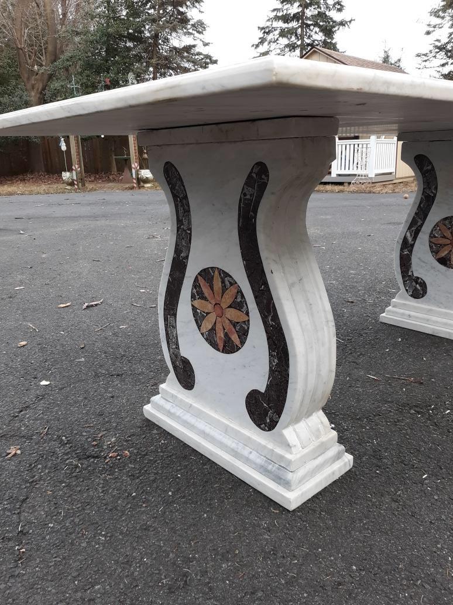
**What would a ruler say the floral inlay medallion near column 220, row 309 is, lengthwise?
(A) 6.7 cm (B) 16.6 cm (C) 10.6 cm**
(B) 16.6 cm

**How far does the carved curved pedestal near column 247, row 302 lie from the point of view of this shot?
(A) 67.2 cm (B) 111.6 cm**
(B) 111.6 cm

